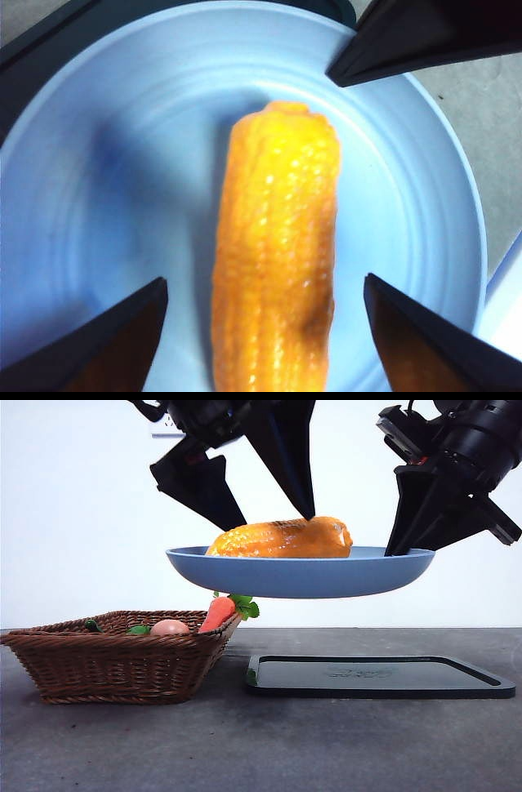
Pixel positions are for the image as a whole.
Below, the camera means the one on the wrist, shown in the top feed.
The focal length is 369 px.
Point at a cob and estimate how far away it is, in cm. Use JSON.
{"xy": [273, 262], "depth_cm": 15.2}
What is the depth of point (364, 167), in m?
0.207
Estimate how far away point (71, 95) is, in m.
0.142
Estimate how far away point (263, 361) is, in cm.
14.7
